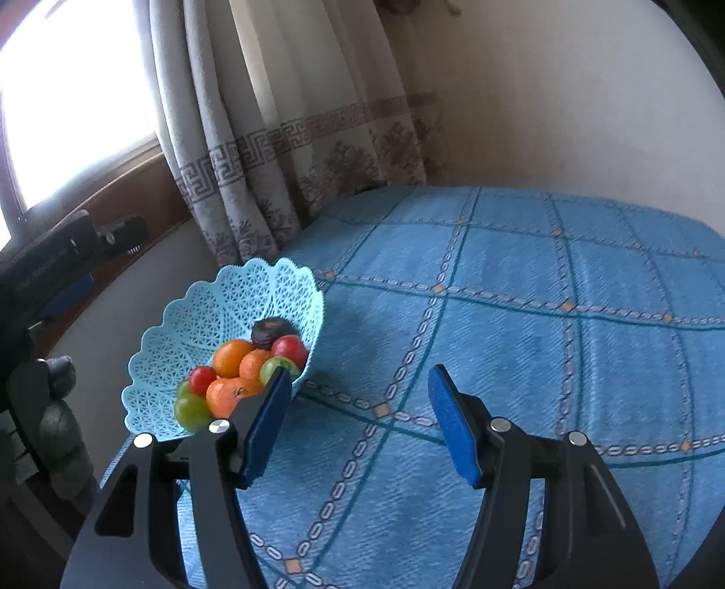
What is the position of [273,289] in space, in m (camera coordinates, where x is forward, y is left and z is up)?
(0.279, 0.089, 0.010)

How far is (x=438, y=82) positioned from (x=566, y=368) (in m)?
1.045

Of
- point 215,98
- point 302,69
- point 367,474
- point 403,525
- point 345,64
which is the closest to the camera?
point 403,525

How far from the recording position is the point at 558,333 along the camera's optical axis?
0.186 meters

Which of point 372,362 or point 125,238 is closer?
point 125,238

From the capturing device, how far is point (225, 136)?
0.813ft

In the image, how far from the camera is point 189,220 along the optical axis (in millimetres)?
345

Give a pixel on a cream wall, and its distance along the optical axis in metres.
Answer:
[567, 113], 0.599 metres

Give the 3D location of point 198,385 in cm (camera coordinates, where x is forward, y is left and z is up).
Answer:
(19.9, 13.6, -7.3)

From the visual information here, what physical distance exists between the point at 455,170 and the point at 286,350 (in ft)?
3.446

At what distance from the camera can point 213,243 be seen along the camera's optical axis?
1.011 ft

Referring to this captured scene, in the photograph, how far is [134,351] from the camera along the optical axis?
0.951ft

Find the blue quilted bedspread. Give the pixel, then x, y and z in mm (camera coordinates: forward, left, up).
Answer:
[544,317], at (201, -157, -16)

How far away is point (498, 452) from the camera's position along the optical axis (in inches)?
2.34

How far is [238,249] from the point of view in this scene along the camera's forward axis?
0.327m

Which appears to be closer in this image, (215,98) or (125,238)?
(125,238)

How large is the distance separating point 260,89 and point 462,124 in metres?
0.812

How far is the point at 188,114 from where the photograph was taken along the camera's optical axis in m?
0.217

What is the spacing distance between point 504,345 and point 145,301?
0.424 meters
